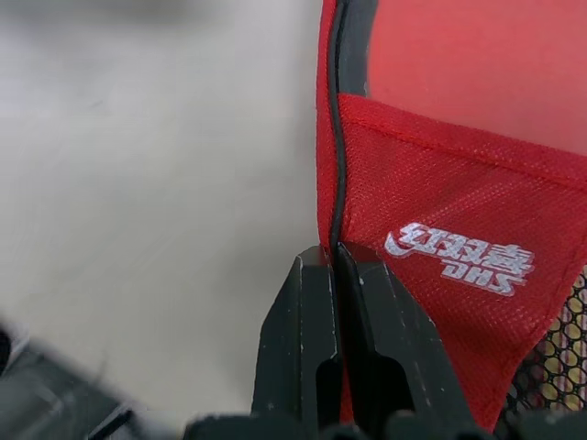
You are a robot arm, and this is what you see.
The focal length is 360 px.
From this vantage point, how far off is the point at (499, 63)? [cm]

11.3 centimetres

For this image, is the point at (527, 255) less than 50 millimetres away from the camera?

no

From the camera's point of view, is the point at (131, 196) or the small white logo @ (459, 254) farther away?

the point at (131, 196)

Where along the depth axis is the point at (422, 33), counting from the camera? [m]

0.111 metres

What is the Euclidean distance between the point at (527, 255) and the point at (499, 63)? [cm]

6.2 centimetres

